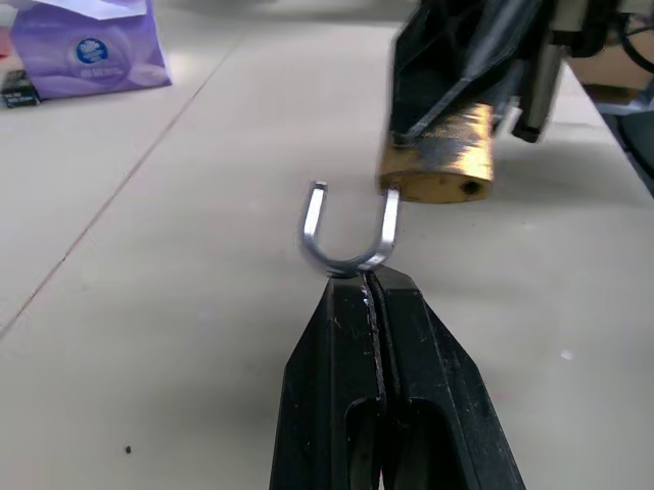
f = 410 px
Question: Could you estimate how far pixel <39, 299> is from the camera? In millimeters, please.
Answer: 212 mm from the camera.

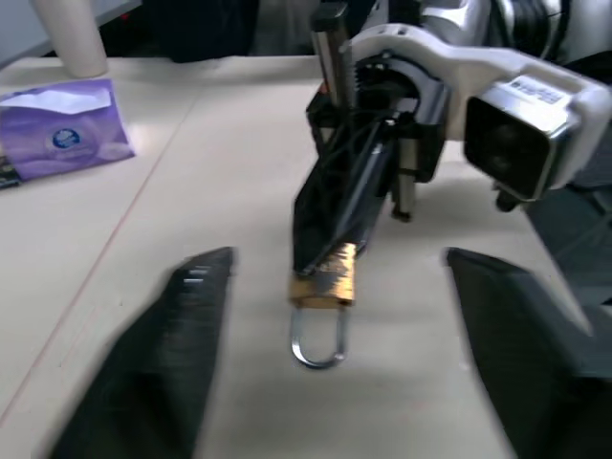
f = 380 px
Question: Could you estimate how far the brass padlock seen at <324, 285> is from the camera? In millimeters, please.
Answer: 116 mm from the camera.

